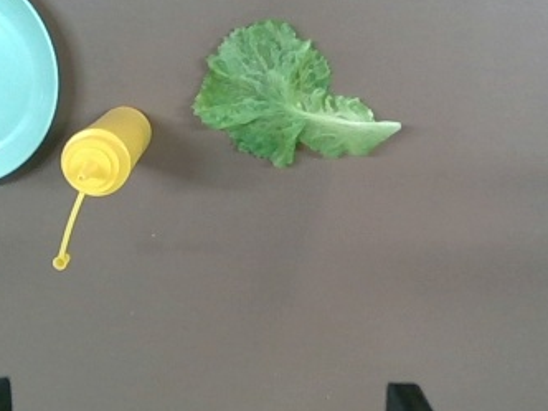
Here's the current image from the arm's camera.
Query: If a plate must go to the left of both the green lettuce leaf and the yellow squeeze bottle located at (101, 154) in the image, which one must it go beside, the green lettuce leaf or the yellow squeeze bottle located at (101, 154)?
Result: The yellow squeeze bottle
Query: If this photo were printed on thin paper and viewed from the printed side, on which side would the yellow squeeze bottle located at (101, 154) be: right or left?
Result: Left
